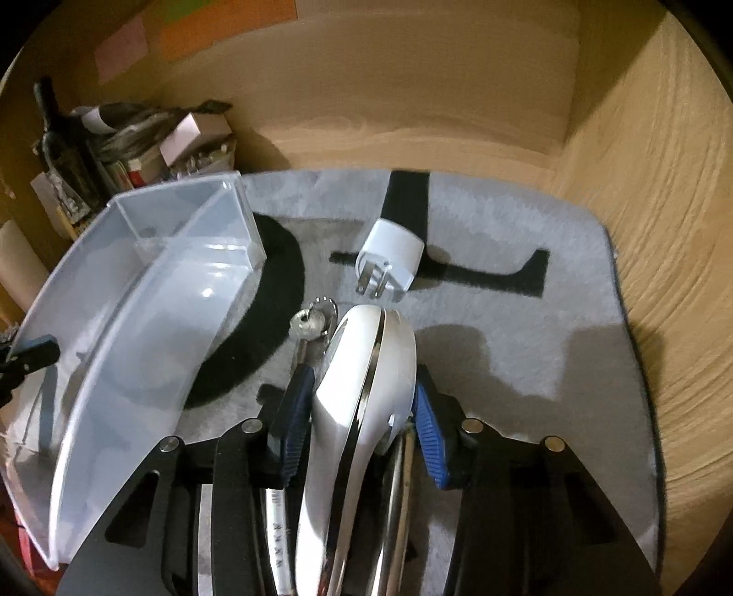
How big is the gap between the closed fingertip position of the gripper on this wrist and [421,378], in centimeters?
3.4

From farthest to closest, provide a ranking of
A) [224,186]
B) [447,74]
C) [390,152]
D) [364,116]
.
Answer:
[390,152] → [364,116] → [447,74] → [224,186]

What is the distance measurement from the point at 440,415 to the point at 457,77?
32.3 centimetres

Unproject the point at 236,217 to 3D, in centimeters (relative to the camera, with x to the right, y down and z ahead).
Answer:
(-8.5, -6.0, 17.6)

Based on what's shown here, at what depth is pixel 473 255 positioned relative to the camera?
0.670 feet

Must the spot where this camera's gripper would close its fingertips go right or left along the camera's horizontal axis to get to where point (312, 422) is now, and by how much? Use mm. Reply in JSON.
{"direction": "left", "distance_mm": 19}

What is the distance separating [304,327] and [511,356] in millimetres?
129

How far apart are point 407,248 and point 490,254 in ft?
0.27

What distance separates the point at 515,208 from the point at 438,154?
134 millimetres

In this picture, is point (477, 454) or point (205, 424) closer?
point (477, 454)

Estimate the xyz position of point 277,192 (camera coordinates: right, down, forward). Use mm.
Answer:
(-87, -118, 275)

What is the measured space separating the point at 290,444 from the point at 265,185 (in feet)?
0.94

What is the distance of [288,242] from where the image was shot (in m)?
0.23

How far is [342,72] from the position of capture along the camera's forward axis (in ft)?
0.78

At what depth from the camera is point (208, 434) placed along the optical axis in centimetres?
13.2

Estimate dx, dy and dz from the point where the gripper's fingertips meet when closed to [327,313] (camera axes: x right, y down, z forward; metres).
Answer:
(-0.022, -0.031, 0.051)

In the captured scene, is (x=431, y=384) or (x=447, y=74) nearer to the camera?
(x=431, y=384)

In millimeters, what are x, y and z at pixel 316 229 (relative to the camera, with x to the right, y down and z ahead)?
(-37, -63, 233)

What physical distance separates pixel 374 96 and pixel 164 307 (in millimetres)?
304

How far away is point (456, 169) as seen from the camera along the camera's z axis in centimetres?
31.1

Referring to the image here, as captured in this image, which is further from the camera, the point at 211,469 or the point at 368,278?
the point at 368,278

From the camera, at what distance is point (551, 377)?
13.8 centimetres

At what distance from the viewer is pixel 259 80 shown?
251 mm

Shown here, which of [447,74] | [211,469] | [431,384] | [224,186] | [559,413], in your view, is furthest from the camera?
[447,74]

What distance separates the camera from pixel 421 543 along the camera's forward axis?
0.306 ft

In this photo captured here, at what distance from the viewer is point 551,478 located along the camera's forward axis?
0.05 metres

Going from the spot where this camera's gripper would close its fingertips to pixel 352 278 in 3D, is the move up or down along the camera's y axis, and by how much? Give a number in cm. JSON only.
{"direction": "up", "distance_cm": 5.5}
